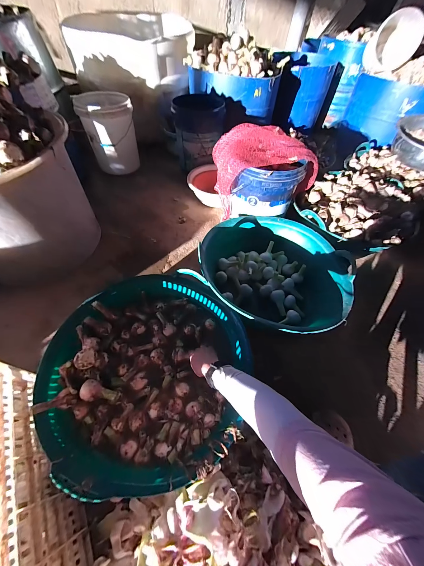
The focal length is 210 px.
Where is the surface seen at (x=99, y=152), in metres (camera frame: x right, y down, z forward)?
(-0.704, -0.816, 1.332)

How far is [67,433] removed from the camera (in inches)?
19.52

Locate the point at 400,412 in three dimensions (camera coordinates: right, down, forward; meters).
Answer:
(0.582, 0.400, 0.658)

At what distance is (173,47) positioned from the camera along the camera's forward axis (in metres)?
1.296

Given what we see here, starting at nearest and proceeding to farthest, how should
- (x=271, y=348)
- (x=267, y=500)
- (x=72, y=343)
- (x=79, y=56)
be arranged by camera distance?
(x=267, y=500) → (x=72, y=343) → (x=271, y=348) → (x=79, y=56)

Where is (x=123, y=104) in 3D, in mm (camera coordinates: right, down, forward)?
(-495, -1000, 1198)

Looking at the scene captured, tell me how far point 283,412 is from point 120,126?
1.580 metres

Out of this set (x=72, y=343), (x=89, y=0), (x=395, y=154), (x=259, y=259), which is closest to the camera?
(x=72, y=343)

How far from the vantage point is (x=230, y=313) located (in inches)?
25.87

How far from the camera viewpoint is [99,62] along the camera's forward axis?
49.68 inches

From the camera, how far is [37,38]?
126.9 centimetres

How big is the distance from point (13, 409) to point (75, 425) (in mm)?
135

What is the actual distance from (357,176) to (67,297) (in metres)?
1.432

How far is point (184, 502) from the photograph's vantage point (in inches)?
16.74

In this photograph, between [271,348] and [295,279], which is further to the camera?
[295,279]

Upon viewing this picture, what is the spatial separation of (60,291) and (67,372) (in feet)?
1.567

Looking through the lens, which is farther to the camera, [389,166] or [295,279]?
[389,166]

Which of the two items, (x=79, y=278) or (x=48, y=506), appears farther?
(x=79, y=278)

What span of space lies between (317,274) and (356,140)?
4.244ft

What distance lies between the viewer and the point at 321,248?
86.4 centimetres

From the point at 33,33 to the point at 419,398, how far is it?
2562 millimetres

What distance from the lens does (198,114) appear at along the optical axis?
1166 millimetres

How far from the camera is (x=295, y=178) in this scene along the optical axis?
2.677 ft
